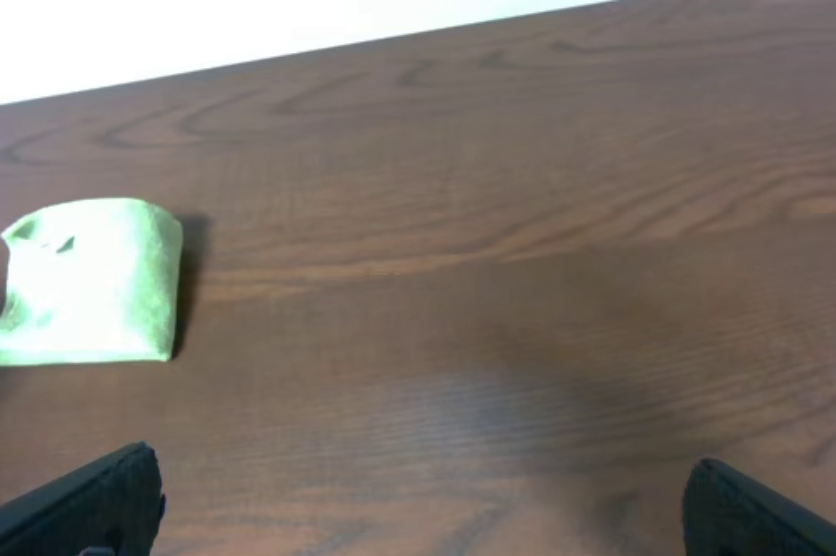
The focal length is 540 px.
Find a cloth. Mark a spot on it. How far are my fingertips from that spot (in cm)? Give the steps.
Where the fingertips would meet: pixel (418, 495), depth ≈ 9.5 cm
Cloth: pixel (89, 310), depth ≈ 39.0 cm
Ahead = object depth - fingertip depth = 39.0 - 9.5 = 29.5 cm
Right of the fingertips ≈ -24.0 cm
Down from the fingertips ≈ -2.5 cm
Straight-line distance = √(ahead² + right² + down²) = √(29.5² + (-24.0)² + (-2.5)²) = 38.1 cm
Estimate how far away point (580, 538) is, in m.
0.301
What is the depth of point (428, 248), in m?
0.433
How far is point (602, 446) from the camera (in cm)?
32.8
